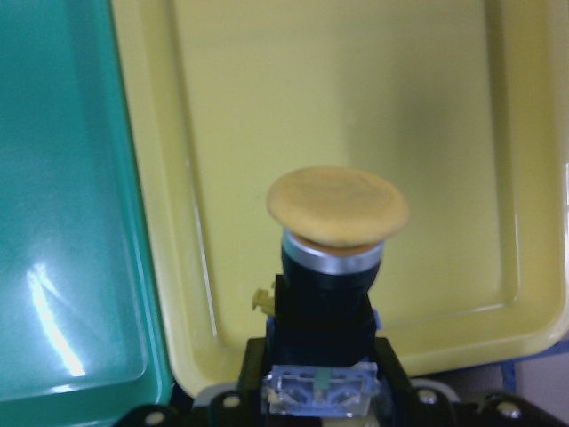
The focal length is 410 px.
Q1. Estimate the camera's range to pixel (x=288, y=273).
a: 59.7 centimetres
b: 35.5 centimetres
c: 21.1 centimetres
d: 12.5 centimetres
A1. d: 12.5 centimetres

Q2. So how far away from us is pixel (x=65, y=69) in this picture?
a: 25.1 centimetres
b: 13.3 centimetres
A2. a: 25.1 centimetres

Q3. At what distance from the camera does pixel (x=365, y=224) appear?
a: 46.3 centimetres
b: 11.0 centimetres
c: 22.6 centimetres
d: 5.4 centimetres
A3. b: 11.0 centimetres

